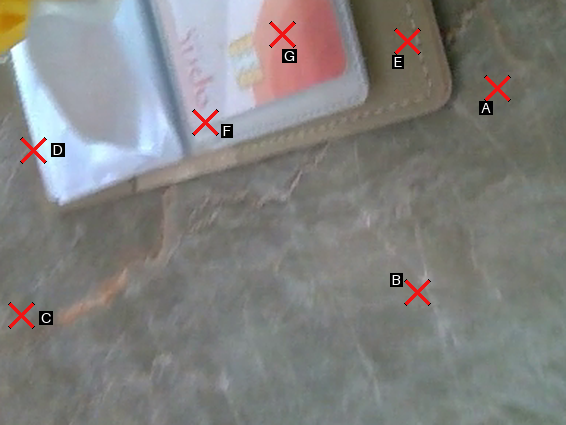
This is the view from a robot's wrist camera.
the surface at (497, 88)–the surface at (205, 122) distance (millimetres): 75
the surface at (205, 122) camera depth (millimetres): 152
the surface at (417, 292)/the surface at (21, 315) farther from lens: surface at (21, 315)
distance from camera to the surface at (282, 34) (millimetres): 131
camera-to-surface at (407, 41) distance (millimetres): 115
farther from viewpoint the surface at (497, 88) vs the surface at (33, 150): surface at (33, 150)
